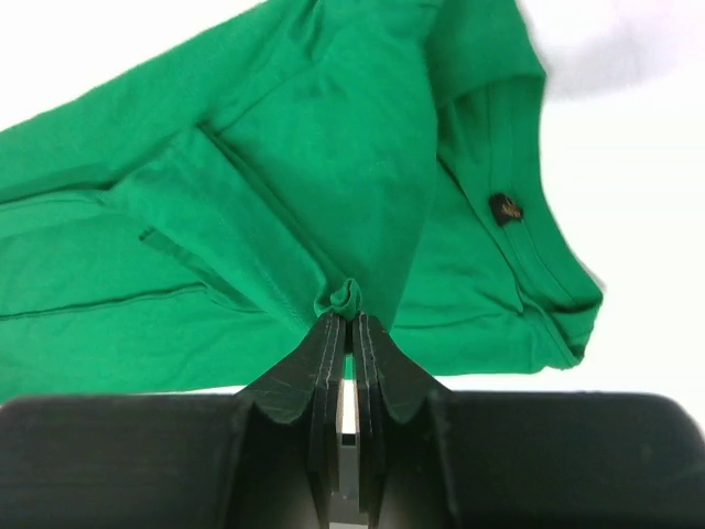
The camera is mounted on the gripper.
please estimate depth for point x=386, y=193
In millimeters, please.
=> 192 millimeters
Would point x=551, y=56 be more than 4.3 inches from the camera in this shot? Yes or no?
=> yes
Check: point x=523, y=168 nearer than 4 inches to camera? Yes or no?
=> no
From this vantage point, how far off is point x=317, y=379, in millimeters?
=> 85 millimeters
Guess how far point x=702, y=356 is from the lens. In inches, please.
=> 10.1 inches
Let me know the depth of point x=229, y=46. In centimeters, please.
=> 20.0 centimeters
